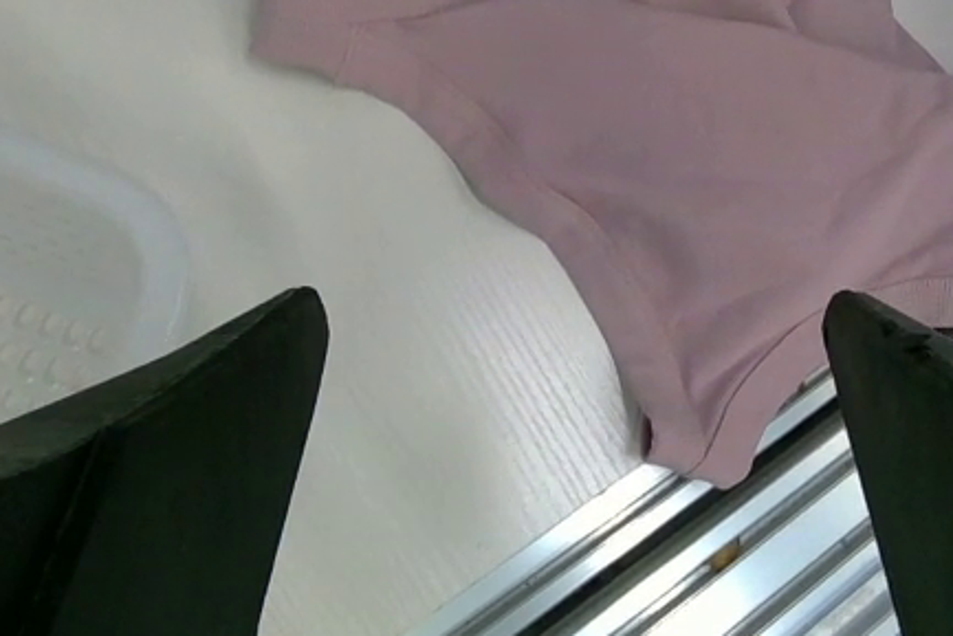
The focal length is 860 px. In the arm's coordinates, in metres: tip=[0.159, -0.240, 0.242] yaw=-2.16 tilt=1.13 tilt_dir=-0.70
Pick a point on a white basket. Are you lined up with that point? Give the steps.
White basket: at (34, 265)
Going straight down, the gripper lands at: (464, 382)
Offset right in the image ~ -0.163 m
Offset up in the image ~ 0.038 m
Image right, in the arm's axes = (cos(yaw), sin(yaw)) = (cos(-2.16), sin(-2.16)) = (-0.556, -0.831)
Image up, in the arm's axes = (-sin(yaw), cos(yaw)) = (0.831, -0.556)
Move = offset right * image right + offset up * image up = -0.163 * (-0.556, -0.831) + 0.038 * (0.831, -0.556) = (0.122, 0.114) m
Target = tip + move = (0.159, -0.240) + (0.122, 0.114) = (0.281, -0.126) m
Length of the move = sqrt(0.122**2 + 0.114**2) = 0.167 m
Lined up (within 0.02 m)? 0.167 >= 0.02, so no
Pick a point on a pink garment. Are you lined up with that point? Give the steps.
Pink garment: at (689, 97)
Going straight down, the gripper lands at: (464, 382)
Offset right in the image ~ 0.094 m
Offset up in the image ~ 0.126 m
Image right, in the arm's axes = (cos(yaw), sin(yaw)) = (cos(-2.16), sin(-2.16)) = (-0.556, -0.831)
Image up, in the arm's axes = (-sin(yaw), cos(yaw)) = (0.831, -0.556)
Move = offset right * image right + offset up * image up = 0.094 * (-0.556, -0.831) + 0.126 * (0.831, -0.556) = (0.052, -0.148) m
Target = tip + move = (0.159, -0.240) + (0.052, -0.148) = (0.211, -0.388) m
Length of the move = sqrt(0.052**2 + (-0.148)**2) = 0.157 m
Lined up (within 0.02 m)? 0.157 >= 0.02, so no
